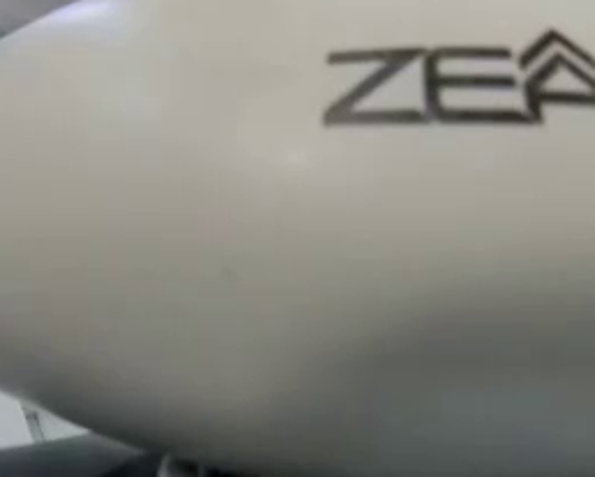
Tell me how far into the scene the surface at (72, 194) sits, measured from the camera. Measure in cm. 5.2
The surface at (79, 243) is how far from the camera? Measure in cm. 5.2
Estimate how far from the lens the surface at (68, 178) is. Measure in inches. 2.1
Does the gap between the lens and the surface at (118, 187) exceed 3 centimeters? yes
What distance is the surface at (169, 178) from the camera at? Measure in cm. 4.7
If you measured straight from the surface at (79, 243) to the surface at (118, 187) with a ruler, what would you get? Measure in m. 0.012
